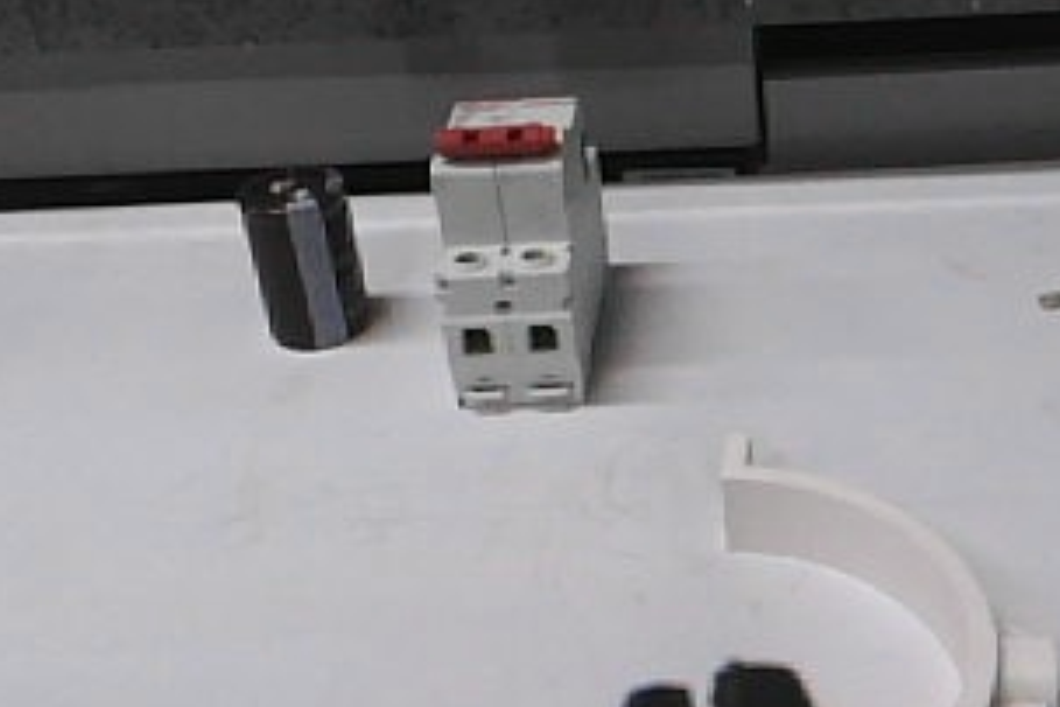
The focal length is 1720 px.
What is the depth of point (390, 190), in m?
0.597
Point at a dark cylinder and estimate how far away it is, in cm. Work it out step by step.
Location: (299, 225)
Edges: (284, 169), (328, 346)
Size in pixels = √((328 - 284)² + (346 - 169)²) = 182 px
True size ≈ 5.2 cm
Distance = focal length · true size / size in pixels = 1720 · 5.2 / 182 = 49.1 cm
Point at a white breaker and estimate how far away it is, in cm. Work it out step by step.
Location: (516, 169)
Edges: (511, 103), (531, 407)
Size in pixels = √((531 - 511)² + (407 - 103)²) = 305 px
True size ≈ 8.3 cm
Distance = focal length · true size / size in pixels = 1720 · 8.3 / 305 = 46.8 cm
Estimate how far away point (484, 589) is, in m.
0.404
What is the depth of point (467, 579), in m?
0.408
